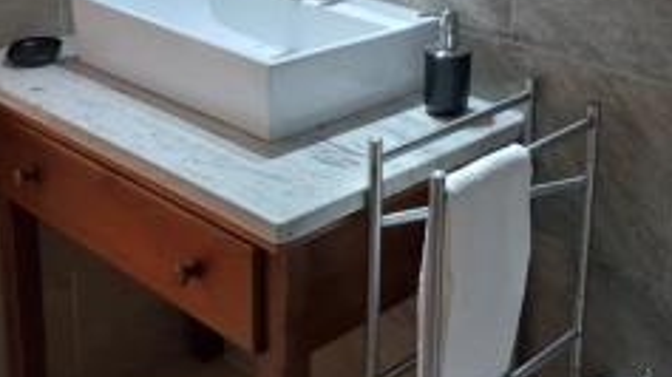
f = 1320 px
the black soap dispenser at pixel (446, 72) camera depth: 203 cm
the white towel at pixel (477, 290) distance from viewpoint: 185 cm
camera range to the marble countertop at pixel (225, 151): 192 cm
